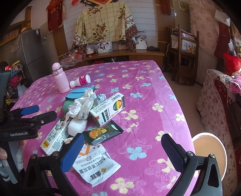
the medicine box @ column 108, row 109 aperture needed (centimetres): 5
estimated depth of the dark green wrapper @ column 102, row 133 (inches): 8
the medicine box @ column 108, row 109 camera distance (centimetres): 24
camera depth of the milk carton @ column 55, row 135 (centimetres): 19
